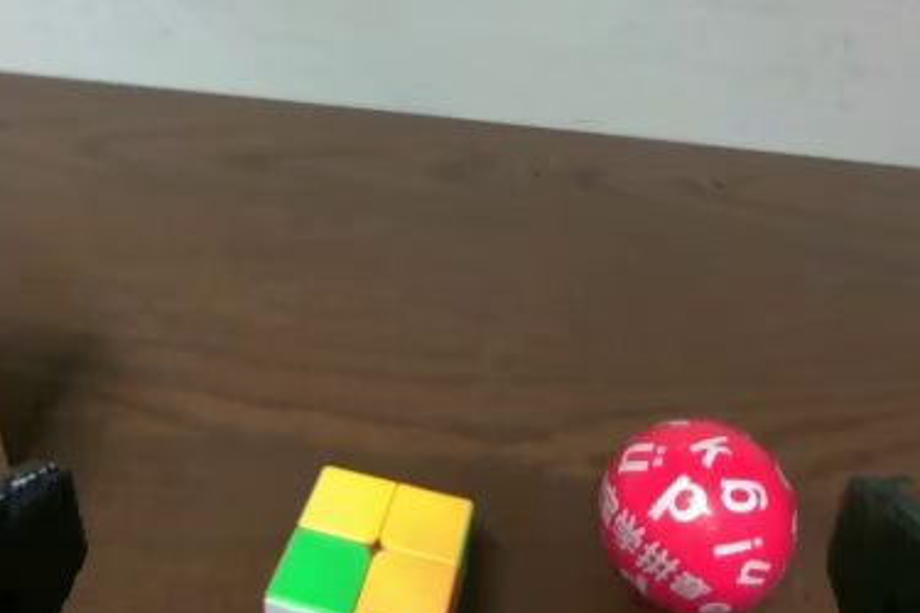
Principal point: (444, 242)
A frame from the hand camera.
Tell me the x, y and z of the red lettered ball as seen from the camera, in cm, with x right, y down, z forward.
7.8, 8.5, 24.0

